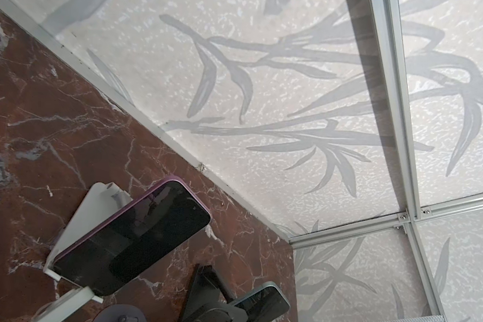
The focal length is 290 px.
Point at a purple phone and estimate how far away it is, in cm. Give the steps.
Location: (154, 223)
Edges: (73, 282), (193, 195)
Size in the image = sqrt((193 - 73)^2 + (282 - 195)^2) = 148 px
Real size: about 14.7 cm
Distance = focal length * real size / size in the image = 290 * 14.7 / 148 = 28.8 cm
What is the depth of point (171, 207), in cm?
28.9
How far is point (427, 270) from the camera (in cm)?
76.1
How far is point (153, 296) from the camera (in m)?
0.398
